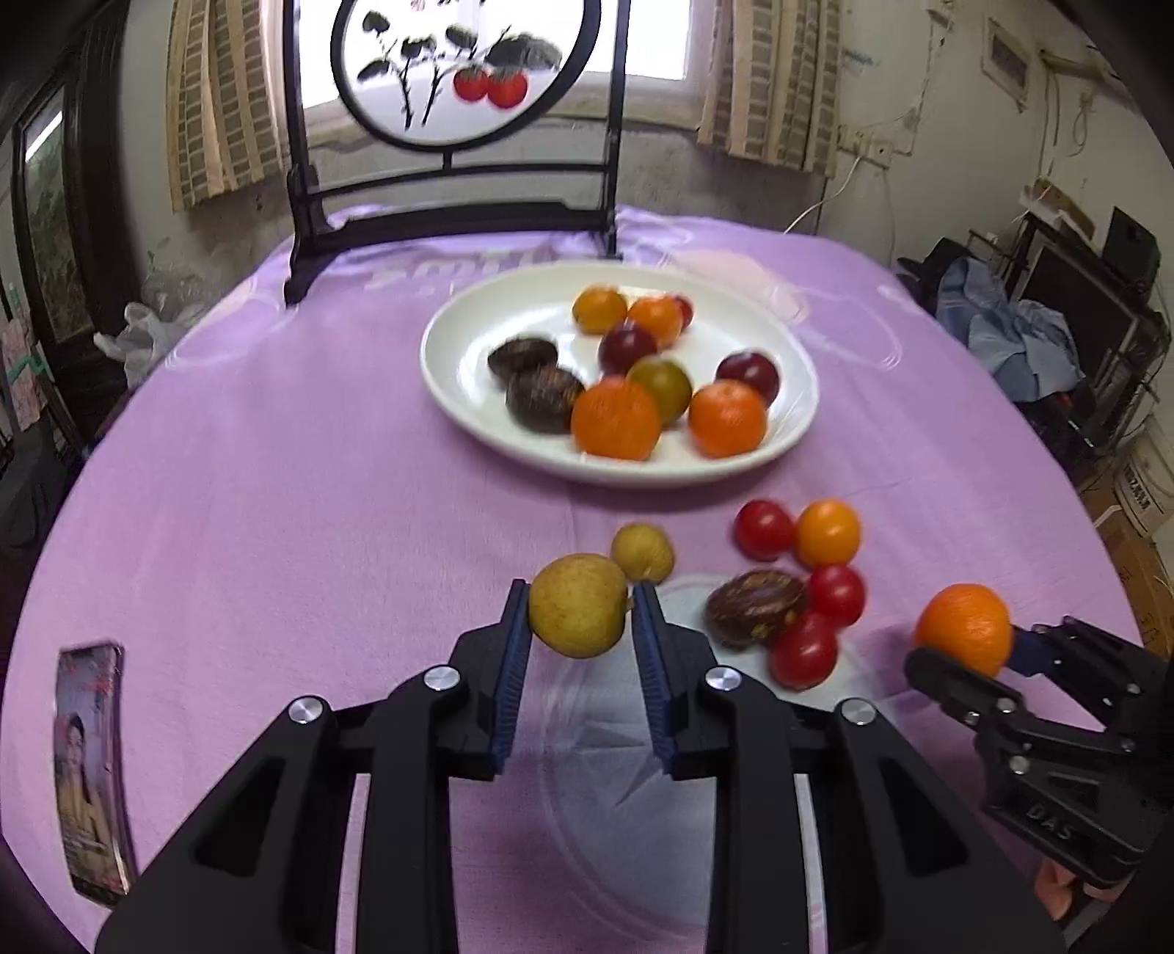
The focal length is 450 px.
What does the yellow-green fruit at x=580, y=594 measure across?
2.6 cm
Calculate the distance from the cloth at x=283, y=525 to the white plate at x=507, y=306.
22.6 cm
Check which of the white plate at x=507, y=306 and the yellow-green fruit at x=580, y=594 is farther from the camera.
The white plate
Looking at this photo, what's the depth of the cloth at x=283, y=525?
20.1 cm
